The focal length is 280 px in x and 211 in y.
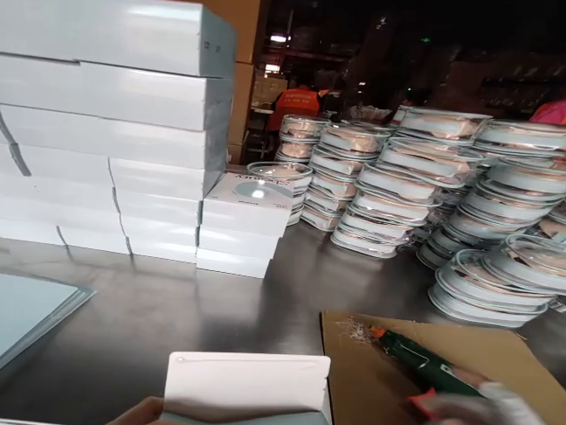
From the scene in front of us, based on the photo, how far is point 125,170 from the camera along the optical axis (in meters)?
0.408

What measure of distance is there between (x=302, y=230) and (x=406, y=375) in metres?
0.527

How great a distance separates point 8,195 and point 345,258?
730 millimetres

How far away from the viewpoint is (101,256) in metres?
0.528

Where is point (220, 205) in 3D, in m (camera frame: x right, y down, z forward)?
(-0.098, -0.012, 0.435)

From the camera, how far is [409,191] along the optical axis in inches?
22.15

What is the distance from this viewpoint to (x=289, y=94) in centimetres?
329.0

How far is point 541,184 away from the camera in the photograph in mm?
525

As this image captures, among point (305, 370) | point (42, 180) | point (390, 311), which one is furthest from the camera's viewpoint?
point (390, 311)

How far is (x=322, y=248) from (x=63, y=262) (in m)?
0.618

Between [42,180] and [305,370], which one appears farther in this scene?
[42,180]

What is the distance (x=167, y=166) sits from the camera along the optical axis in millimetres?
398

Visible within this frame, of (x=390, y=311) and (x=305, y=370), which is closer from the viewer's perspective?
(x=305, y=370)

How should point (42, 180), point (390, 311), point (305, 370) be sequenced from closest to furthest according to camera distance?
point (305, 370)
point (42, 180)
point (390, 311)

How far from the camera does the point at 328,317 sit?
0.435 m

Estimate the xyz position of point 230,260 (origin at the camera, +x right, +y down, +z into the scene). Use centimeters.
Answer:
(-9.9, 12.1, 50.6)

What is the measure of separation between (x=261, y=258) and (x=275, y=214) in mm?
121

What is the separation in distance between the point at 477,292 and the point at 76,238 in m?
0.761

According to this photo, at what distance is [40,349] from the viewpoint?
30.7 centimetres

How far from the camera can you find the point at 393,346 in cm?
37.7

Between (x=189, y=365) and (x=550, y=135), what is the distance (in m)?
0.810

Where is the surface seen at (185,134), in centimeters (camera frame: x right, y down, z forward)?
(-12.3, -12.6, 36.1)
